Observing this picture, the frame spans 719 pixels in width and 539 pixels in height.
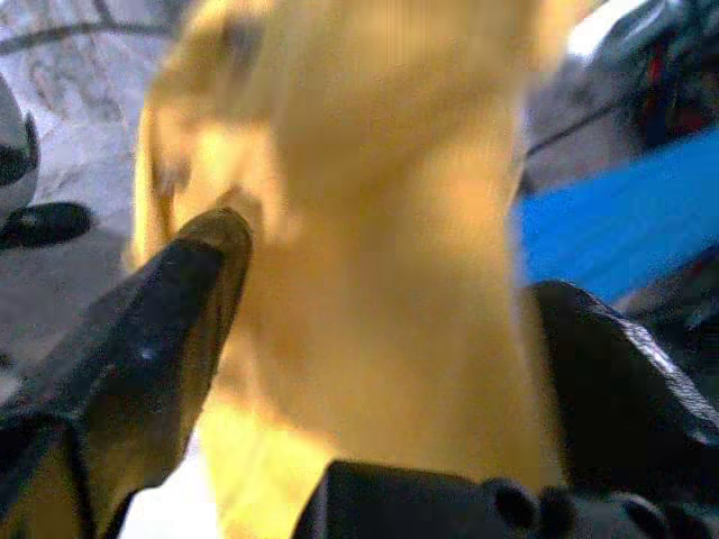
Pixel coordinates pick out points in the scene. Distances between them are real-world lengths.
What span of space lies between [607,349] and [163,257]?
0.073m

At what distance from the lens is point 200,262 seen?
73 millimetres

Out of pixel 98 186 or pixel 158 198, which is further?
pixel 98 186

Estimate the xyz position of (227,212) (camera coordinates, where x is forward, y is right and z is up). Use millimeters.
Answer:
(90, -26, 10)

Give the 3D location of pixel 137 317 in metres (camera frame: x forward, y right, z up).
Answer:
(0.062, -0.030, -0.007)

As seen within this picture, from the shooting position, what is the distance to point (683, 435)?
2.41 inches

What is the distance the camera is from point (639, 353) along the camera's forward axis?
0.071 metres

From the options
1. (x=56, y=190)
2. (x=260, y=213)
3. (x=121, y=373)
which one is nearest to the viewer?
(x=121, y=373)

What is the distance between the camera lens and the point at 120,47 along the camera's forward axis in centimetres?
81.2

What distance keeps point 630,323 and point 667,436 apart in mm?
21

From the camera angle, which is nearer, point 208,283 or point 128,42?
point 208,283

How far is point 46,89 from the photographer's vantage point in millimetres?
767

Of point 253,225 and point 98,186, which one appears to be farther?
point 98,186

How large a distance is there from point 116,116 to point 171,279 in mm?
858

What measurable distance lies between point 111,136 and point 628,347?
0.877 meters

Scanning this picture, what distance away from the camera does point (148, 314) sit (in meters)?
0.063

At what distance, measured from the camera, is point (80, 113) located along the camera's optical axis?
0.772m

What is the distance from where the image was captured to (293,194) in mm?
102

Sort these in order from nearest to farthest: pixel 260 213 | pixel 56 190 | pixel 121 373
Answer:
pixel 121 373 → pixel 260 213 → pixel 56 190

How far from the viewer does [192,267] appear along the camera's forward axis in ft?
0.234

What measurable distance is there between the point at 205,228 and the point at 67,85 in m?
0.892

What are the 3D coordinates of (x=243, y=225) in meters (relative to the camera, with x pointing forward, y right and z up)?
(0.090, -0.023, 0.008)

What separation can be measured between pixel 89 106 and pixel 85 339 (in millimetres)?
883
